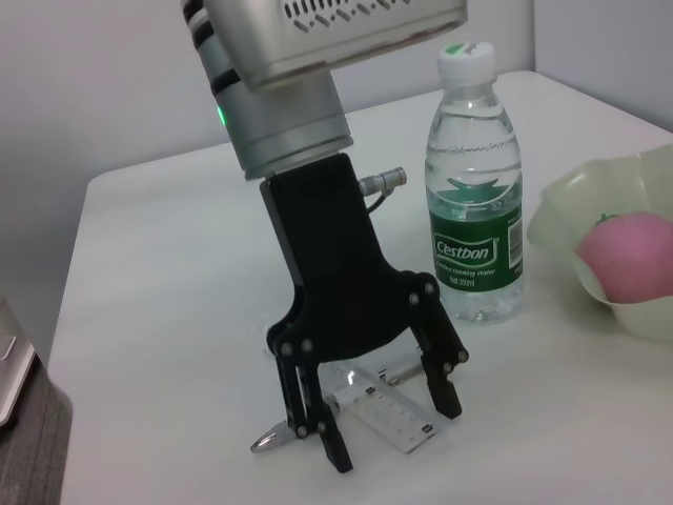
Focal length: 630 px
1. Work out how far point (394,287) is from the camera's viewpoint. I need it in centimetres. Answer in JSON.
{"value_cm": 30.4}
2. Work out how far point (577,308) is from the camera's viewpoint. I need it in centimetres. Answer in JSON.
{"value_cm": 42.9}
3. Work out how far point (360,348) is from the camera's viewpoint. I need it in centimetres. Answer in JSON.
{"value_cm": 30.2}
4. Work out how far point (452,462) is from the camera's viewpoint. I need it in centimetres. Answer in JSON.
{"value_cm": 33.9}
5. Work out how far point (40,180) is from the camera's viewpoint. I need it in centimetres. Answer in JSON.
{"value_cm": 79.1}
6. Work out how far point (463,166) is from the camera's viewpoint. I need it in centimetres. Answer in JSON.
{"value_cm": 37.8}
